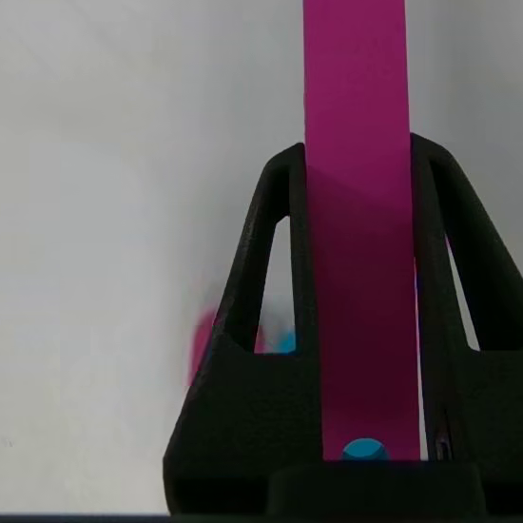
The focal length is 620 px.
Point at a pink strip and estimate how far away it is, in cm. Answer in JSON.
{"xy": [358, 87], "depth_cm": 12.3}
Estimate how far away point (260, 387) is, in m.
0.082
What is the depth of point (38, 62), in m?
0.177
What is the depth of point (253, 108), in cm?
17.6
